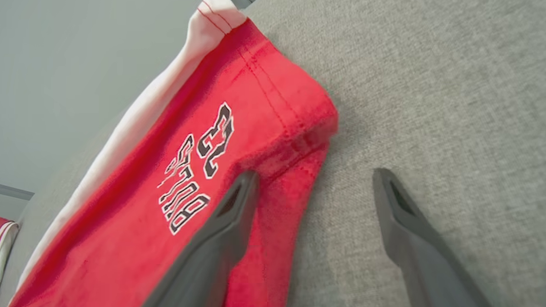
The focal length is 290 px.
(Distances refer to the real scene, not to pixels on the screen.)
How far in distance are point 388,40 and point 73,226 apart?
208 mm

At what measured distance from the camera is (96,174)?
0.184 meters

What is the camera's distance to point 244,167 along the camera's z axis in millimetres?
118

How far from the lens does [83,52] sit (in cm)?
59.6

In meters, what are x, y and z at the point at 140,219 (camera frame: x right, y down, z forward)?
(-0.071, 0.036, 0.164)

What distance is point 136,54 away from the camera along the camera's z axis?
24.03 inches

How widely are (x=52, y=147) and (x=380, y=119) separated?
0.950 m

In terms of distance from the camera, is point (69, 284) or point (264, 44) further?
point (69, 284)

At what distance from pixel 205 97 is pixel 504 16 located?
0.477 ft

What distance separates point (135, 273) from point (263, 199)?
82 mm

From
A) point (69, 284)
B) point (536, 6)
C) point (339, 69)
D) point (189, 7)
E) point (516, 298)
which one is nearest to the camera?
point (516, 298)

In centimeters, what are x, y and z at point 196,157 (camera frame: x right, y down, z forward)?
(-3.9, 0.2, 15.6)

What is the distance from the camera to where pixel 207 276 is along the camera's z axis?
0.071 metres

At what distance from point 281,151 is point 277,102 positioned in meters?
0.024

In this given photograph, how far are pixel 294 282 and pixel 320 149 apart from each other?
50mm

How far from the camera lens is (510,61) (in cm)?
8.2

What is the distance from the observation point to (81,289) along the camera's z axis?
173mm

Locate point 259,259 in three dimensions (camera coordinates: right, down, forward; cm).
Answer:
(-0.5, 3.8, 10.4)

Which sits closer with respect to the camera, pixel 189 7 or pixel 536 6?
pixel 536 6

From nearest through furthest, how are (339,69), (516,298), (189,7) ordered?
(516,298)
(339,69)
(189,7)

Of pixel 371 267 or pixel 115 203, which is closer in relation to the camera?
pixel 371 267

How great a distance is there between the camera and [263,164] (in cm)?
11.5

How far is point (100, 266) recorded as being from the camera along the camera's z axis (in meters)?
0.170
